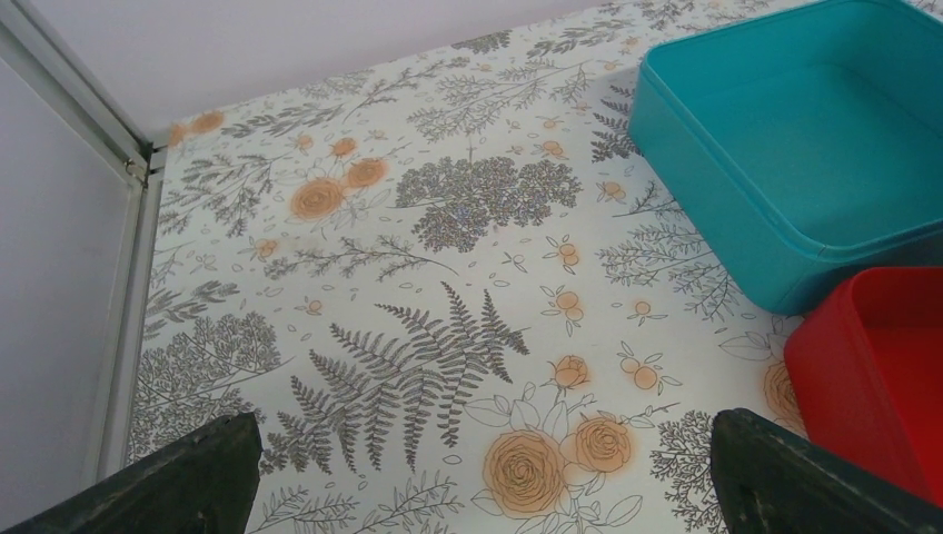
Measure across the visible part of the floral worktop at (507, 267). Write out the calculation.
Physical size ≈ 37.5 cm
Opposite edges: (152, 271), (723, 266)
Size in the image = √((723 - 152)² + (271 - 266)²) = 571 px
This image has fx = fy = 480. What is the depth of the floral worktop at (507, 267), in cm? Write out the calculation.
Distance from the camera = focal length · physical size / size in the image = 480 · 37.5 / 571 = 31.5 cm
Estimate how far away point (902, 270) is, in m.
0.208
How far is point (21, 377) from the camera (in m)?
0.279
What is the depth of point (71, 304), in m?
0.329
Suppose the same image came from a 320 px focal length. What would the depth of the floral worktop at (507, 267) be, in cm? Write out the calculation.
Distance from the camera = focal length · physical size / size in the image = 320 · 37.5 / 571 = 21.0 cm
